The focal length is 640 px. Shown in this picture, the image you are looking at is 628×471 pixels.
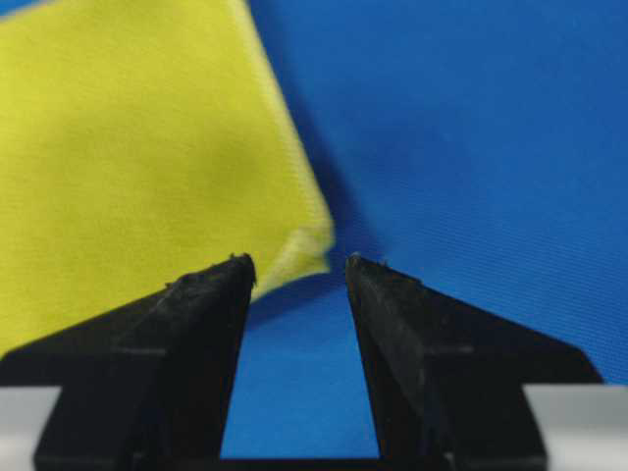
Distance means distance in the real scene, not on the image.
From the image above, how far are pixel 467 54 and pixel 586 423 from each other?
0.208 meters

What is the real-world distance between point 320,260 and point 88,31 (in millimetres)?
128

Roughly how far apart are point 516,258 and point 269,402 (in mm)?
105

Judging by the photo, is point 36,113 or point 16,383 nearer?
point 16,383

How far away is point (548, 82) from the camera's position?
0.253m

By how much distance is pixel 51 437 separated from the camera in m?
0.071

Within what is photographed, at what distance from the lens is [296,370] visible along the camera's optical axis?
0.224 m

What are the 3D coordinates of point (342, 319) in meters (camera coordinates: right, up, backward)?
(0.012, -0.027, -0.228)

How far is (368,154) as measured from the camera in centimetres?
24.4

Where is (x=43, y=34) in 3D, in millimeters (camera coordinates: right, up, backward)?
(-104, 81, -246)

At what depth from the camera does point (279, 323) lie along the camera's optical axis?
22.7 centimetres

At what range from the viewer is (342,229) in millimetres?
238

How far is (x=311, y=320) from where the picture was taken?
228mm

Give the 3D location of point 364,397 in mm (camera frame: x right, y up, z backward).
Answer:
(19, -54, -223)

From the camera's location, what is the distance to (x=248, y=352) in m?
0.225

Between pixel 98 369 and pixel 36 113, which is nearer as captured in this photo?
pixel 98 369

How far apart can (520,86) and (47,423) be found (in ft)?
0.748

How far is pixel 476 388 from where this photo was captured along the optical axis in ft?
0.260

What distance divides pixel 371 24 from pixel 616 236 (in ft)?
0.416

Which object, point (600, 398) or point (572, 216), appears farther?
point (572, 216)

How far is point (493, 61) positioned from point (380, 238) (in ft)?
0.286
